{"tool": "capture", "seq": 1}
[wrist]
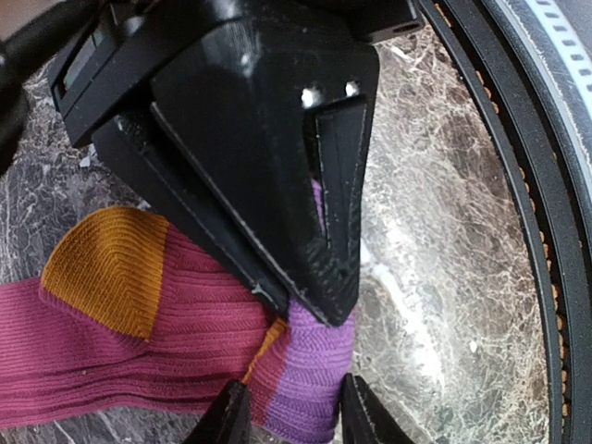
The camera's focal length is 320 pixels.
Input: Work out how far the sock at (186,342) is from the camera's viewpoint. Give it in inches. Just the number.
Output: 4
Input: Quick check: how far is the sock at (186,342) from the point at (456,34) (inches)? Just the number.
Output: 7
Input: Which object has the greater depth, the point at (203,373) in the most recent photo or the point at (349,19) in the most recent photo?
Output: point at (203,373) in the most recent photo
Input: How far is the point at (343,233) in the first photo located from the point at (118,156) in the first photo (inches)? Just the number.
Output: 2
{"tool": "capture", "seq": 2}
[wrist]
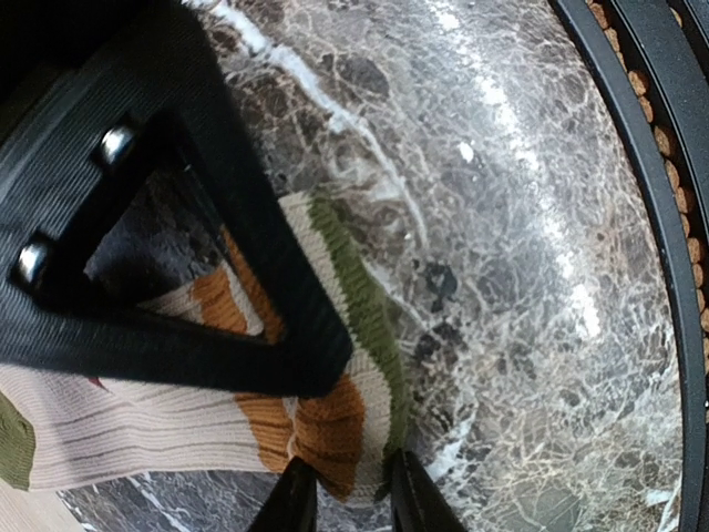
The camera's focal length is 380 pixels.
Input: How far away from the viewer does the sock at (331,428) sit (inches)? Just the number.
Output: 3
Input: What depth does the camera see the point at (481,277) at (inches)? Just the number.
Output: 4
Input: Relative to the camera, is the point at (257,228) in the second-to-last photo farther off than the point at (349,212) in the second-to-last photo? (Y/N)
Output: N.
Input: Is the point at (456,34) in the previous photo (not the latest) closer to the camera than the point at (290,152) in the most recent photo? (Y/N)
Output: N.
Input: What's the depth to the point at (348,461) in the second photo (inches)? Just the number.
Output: 3
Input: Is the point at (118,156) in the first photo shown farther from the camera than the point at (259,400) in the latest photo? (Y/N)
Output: N.
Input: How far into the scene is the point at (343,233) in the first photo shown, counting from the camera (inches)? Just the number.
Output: 3
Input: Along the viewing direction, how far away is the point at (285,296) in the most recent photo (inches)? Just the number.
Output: 3
